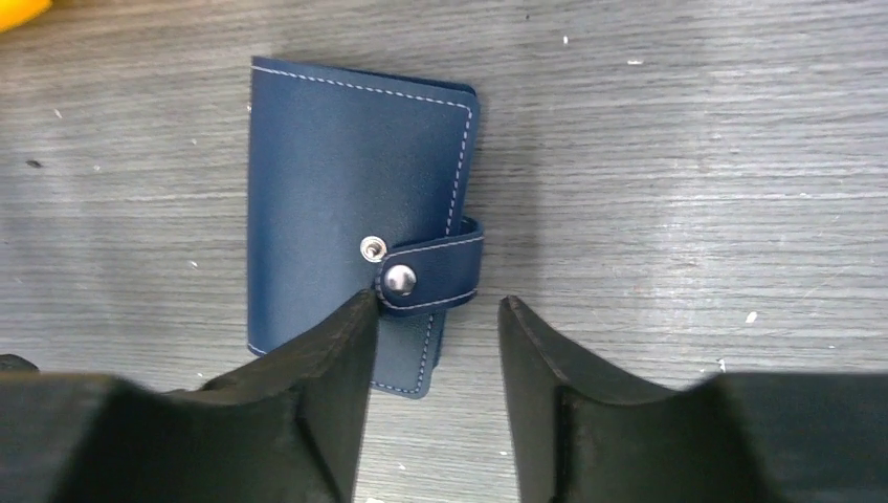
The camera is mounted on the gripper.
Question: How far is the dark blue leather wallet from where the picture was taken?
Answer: 13.7 cm

